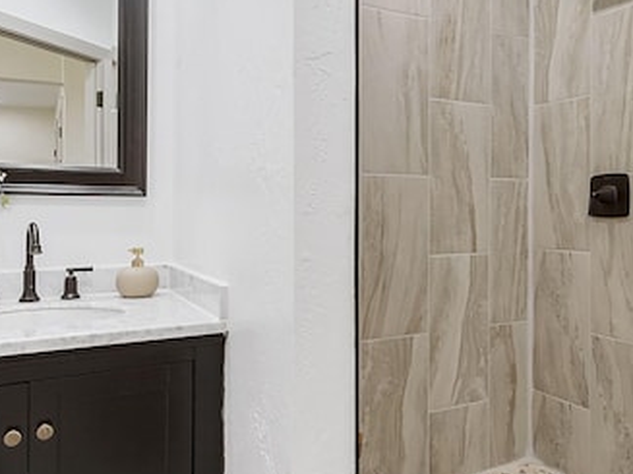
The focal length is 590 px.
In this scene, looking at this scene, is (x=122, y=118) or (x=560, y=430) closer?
(x=122, y=118)

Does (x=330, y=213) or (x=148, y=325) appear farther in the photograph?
(x=148, y=325)

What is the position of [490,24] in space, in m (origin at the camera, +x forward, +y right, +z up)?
(2.23, 0.69, 0.84)

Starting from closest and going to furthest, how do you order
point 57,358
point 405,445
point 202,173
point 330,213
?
point 330,213 → point 57,358 → point 202,173 → point 405,445

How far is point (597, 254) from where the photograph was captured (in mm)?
2115

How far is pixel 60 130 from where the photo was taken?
182cm

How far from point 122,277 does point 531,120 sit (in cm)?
167

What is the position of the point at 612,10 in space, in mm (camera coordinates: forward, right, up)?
(2000, 1069, 817)

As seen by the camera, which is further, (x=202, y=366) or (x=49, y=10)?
(x=49, y=10)

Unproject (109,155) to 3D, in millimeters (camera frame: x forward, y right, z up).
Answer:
(1885, -643, 260)

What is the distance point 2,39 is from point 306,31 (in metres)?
1.13

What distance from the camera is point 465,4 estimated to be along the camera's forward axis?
2175 millimetres

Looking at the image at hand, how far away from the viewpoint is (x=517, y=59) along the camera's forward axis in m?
2.30

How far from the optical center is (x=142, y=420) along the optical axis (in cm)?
138

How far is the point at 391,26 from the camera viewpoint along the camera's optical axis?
2.07m

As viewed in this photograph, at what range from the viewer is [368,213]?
2.08 meters

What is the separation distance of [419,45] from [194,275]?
45.9 inches

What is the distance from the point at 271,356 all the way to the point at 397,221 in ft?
3.47

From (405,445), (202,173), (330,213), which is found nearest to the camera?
(330,213)

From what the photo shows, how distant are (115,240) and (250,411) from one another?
88 cm

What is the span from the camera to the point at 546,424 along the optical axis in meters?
2.34

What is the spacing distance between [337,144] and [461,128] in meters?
1.24

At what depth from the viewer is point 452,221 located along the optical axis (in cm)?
221
